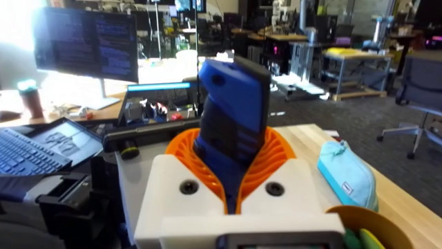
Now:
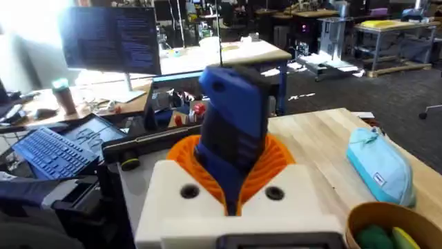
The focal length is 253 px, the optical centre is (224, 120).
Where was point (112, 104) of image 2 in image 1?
[84, 110]
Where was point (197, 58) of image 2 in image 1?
[174, 70]
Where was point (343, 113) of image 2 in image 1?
[314, 129]
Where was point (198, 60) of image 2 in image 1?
[175, 72]
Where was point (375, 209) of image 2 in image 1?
[348, 212]
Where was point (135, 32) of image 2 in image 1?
[114, 39]
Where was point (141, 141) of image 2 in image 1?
[141, 131]
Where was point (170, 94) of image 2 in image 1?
[143, 105]
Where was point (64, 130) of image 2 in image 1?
[31, 133]
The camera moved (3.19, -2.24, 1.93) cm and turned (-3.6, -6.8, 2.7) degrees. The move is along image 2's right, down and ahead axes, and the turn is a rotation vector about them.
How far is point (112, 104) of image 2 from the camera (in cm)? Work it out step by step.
Match in image 1: (84, 110)
Lens distortion: small
Without the rotation = (84, 110) rotated by (3.6, 6.8, -2.7) degrees = (120, 101)
Parallax in x = 120 − 112 = 8 px, too small to triangulate
Estimated depth ≈ 134.8 cm
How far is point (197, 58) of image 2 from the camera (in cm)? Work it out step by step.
Match in image 1: (174, 70)
Lens distortion: small
Without the rotation = (174, 70) rotated by (3.6, 6.8, -2.7) degrees = (201, 56)
Parallax in x = 201 − 197 = 4 px, too small to triangulate
Estimated depth ≈ 200.2 cm
